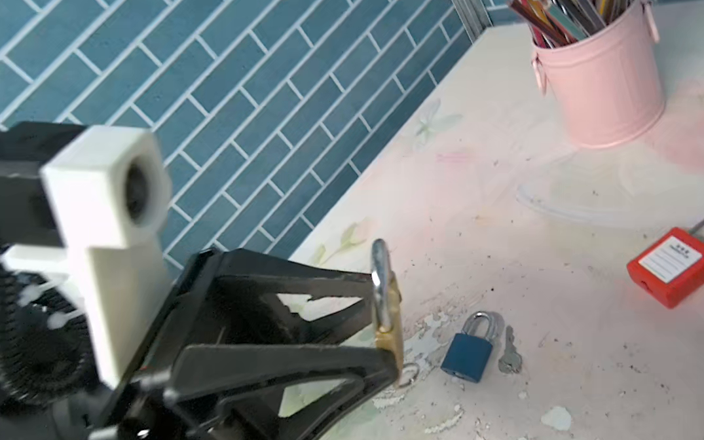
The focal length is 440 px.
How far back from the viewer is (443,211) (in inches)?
21.55

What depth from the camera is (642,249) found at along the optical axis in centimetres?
35.3

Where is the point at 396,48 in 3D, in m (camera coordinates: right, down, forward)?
(0.082, -0.276, 0.795)

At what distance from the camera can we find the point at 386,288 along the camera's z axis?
0.165 meters

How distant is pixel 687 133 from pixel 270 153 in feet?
1.810

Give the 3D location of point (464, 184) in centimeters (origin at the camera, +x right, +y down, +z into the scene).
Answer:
(14.3, -3.9, 55.2)

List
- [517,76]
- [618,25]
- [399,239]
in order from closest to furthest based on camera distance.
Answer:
1. [618,25]
2. [399,239]
3. [517,76]

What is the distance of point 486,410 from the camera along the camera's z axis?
347 millimetres

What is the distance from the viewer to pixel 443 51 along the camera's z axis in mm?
840

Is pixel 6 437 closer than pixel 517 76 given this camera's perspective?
Yes

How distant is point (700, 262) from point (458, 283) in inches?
8.20

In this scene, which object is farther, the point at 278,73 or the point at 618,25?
the point at 278,73

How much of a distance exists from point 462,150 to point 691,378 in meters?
0.382

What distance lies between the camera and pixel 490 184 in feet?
1.717

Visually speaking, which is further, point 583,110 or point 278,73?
point 278,73

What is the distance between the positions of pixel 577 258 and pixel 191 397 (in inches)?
13.77

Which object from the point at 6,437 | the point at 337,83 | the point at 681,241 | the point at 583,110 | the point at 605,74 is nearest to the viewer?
the point at 6,437

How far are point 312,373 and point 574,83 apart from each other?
1.241ft

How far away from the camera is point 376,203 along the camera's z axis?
0.652m

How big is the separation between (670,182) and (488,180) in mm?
191

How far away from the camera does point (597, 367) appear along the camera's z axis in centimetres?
31.5

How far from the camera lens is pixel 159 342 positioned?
6.96 inches

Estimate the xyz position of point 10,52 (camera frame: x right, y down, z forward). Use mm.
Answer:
(-404, -183, 564)
